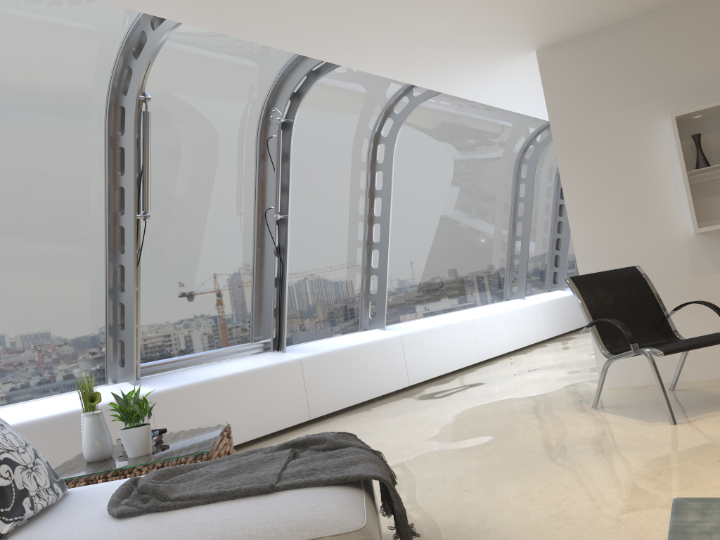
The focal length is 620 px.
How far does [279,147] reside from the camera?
221 inches

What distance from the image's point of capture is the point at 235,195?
569 cm

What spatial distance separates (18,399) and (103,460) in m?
1.61

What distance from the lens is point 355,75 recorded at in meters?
6.06

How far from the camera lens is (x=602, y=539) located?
2277 millimetres

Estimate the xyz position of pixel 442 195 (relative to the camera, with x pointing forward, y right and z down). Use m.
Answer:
(8.22, 1.09, -0.98)

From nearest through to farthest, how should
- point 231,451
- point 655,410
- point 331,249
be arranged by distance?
point 231,451, point 655,410, point 331,249

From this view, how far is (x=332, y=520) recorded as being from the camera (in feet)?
5.52

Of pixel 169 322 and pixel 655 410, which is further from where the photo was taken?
pixel 169 322

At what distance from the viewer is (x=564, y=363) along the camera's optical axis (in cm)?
696

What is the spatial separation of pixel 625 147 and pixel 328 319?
11.3ft

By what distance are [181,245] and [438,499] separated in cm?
325

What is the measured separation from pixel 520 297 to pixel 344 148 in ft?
14.5

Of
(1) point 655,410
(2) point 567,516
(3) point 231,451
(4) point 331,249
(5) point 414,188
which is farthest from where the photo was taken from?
(5) point 414,188

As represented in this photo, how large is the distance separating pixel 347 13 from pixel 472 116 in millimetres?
4188

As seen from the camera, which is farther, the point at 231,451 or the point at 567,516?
the point at 231,451

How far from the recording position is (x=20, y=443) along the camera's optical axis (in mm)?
2257

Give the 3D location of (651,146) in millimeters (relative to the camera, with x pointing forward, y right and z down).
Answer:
(4915, 2297, -973)

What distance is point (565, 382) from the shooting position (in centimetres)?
573

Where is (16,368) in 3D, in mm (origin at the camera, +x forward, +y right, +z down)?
(4417, -2433, 695)

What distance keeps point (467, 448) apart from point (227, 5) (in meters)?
3.09

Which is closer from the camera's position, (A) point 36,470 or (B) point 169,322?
(A) point 36,470

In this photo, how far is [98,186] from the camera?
4.71 metres
